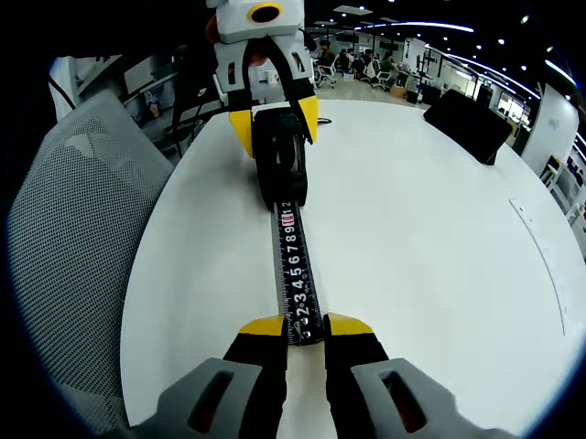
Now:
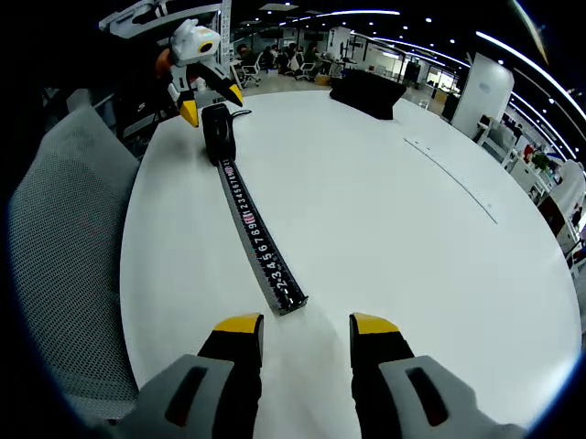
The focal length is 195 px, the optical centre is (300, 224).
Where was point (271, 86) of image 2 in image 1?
[347, 90]
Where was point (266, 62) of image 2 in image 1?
[342, 65]
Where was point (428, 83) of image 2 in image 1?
[499, 110]
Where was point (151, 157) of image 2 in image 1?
[187, 165]
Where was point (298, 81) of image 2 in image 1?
[374, 90]
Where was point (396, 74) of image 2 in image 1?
[469, 96]
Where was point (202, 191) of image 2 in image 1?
[240, 261]
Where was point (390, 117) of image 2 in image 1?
[492, 162]
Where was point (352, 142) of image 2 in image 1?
[463, 201]
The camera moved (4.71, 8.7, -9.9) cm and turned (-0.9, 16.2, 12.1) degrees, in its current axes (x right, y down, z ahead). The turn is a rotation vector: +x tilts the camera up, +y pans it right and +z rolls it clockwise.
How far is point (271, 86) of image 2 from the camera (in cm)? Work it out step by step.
Match in image 1: (347, 90)
Lens distortion: too large to triangulate
Depth by eye ≈ 312.3 cm
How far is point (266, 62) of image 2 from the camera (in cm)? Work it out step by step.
Match in image 1: (342, 65)
Lens distortion: too large to triangulate
Depth by eye ≈ 372.4 cm
